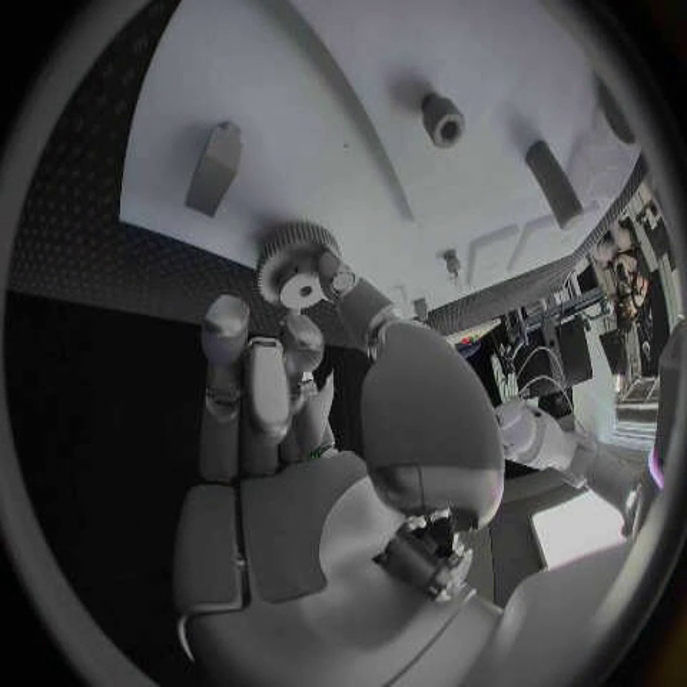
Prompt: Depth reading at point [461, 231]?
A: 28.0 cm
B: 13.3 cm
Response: B

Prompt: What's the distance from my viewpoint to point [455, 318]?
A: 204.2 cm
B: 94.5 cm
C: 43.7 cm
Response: C

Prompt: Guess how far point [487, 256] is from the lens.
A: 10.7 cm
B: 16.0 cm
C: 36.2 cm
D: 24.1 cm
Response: B

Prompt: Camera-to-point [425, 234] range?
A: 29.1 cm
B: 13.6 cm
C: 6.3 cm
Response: B

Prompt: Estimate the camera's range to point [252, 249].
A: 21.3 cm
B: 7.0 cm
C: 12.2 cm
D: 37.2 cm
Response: C

